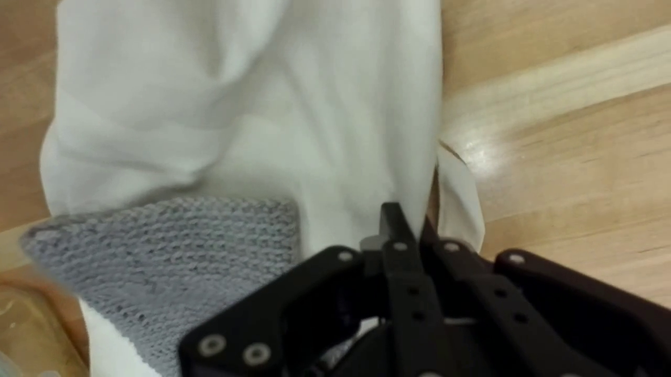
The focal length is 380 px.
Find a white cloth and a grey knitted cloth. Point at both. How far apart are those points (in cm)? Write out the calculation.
White cloth: pixel (257, 98), depth ≈ 18.9 cm
Grey knitted cloth: pixel (161, 261), depth ≈ 20.0 cm
Offset across the image ≈ 9.7 cm
Depth offset = 20.0 − 18.9 = 1.1 cm
Straight-line distance = √(offset across the image² + depth offset²) = √(9.7² + 1.1²) = 9.8 cm
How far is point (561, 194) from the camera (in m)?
0.209
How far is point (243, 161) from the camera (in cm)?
20.1
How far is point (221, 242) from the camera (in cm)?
20.1
